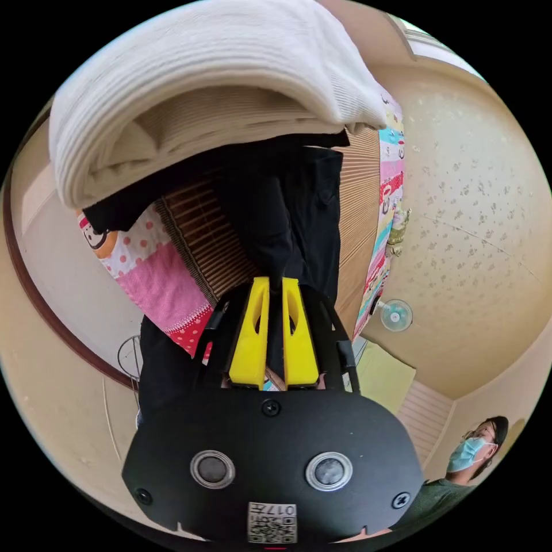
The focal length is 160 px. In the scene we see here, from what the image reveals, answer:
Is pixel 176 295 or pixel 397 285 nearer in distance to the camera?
pixel 176 295

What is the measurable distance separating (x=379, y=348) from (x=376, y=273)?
1.765 metres

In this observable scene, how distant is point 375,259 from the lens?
3.300 feet

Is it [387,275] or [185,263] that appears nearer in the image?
[185,263]

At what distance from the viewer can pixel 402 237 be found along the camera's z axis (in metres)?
1.139

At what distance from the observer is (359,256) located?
66.9 cm

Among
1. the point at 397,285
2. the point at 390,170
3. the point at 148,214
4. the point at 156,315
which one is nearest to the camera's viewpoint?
the point at 148,214

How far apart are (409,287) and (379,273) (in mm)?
590

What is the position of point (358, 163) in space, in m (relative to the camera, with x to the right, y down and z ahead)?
(0.257, -0.377, 0.398)

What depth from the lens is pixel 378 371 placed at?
6.589 ft

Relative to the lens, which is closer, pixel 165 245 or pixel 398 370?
pixel 165 245

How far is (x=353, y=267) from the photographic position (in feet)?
2.179

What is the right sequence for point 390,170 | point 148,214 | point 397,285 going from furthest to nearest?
point 397,285 > point 390,170 > point 148,214

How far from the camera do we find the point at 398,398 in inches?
65.77

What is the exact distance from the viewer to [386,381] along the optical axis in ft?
6.185

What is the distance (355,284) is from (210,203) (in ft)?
2.599

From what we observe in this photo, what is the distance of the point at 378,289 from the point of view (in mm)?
1528

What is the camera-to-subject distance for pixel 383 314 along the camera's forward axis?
155.2 centimetres

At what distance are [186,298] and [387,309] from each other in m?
1.878

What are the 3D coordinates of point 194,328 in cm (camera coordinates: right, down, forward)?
(-14.8, 8.2, 25.7)

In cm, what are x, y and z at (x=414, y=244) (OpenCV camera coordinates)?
(127.7, -35.3, 117.6)

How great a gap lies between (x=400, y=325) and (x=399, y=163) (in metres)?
1.528

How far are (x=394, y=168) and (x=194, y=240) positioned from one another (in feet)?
3.855
